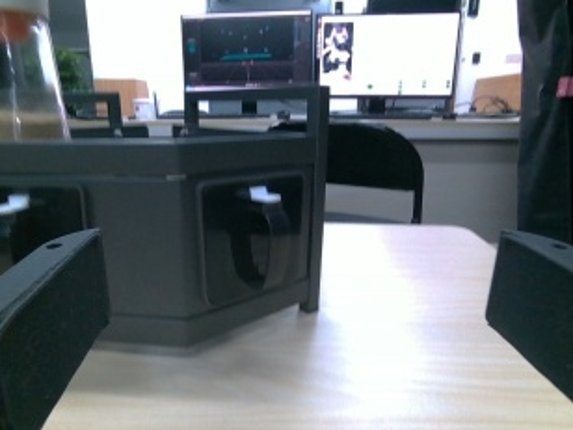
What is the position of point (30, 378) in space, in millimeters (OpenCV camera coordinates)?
(-41, 27, 62)

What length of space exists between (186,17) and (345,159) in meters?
1.216

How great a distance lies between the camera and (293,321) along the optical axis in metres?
0.300

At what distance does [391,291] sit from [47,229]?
0.890ft

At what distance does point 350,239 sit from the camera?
1.684 ft

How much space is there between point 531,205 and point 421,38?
85.8 cm

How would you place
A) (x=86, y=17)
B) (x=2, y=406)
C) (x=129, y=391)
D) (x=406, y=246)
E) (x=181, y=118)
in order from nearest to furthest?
(x=2, y=406) → (x=129, y=391) → (x=406, y=246) → (x=181, y=118) → (x=86, y=17)

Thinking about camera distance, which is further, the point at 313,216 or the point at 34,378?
the point at 313,216

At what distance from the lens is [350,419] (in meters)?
0.201

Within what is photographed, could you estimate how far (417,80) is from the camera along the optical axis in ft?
5.825

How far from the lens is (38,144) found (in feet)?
0.703

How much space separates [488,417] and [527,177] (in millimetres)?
1282

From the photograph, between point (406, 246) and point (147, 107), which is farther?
point (147, 107)

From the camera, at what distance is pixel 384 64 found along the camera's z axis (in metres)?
1.777

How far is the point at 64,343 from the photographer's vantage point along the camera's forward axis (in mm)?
73

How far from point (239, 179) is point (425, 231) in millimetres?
383

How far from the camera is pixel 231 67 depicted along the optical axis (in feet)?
6.145

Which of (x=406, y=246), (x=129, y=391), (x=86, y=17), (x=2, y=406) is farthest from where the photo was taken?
(x=86, y=17)

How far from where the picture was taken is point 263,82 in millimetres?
1887

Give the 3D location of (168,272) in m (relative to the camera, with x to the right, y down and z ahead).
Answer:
(-0.066, 0.032, 0.222)

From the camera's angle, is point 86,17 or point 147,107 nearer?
point 147,107

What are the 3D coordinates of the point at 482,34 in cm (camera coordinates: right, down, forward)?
(160.1, -148.0, 342.6)

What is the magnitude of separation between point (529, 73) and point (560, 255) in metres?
1.482
